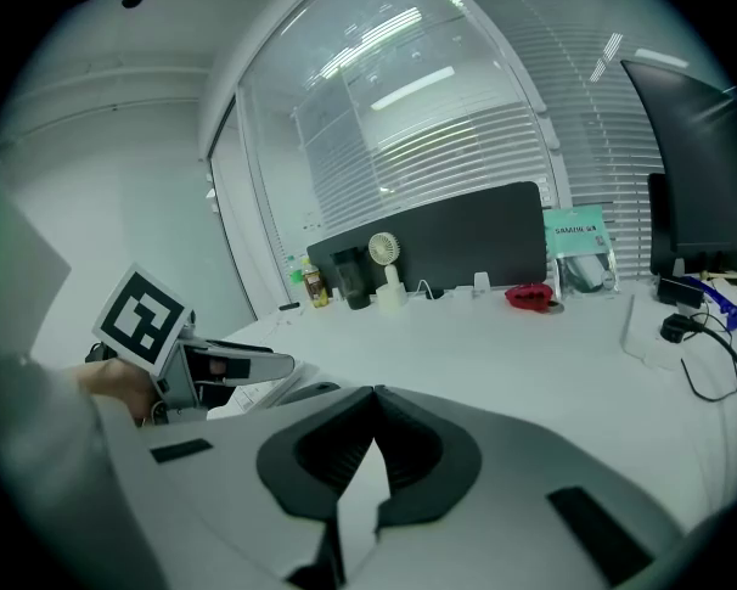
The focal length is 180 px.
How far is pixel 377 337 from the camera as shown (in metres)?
0.385

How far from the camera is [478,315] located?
341 mm

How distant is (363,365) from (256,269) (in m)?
1.889

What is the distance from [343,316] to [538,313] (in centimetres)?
49.7

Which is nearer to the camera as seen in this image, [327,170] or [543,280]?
[543,280]

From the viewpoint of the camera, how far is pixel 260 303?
1771mm

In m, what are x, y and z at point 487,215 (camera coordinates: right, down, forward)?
(0.272, -0.183, 0.359)

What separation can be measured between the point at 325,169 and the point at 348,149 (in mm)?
135

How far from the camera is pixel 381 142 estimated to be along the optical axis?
19.47 inches

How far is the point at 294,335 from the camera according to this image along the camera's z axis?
1.736 feet

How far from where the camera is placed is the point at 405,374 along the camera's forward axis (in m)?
0.255

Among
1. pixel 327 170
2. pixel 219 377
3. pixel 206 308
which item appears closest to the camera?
pixel 219 377

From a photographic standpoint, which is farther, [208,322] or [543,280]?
[208,322]

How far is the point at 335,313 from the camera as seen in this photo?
2.058 feet

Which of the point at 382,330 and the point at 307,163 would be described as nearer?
the point at 382,330

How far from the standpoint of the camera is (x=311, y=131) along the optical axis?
0.620 m

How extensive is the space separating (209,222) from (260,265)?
0.687 m

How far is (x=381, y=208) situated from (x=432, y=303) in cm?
35.5

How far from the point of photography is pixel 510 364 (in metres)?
0.200

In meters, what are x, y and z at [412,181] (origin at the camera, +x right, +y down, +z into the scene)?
(0.131, -0.339, 0.490)

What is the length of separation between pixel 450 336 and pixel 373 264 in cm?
35.7

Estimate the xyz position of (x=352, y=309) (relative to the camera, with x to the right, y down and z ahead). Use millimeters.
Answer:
(-55, 48, 605)

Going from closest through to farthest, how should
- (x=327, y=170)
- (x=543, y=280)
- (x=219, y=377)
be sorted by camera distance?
(x=219, y=377)
(x=543, y=280)
(x=327, y=170)
